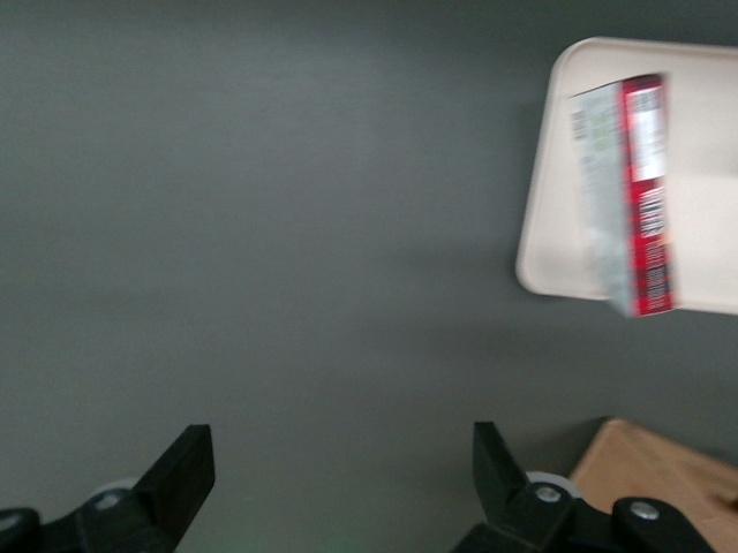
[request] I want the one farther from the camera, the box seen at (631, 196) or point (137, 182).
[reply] point (137, 182)
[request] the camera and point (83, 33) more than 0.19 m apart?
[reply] yes
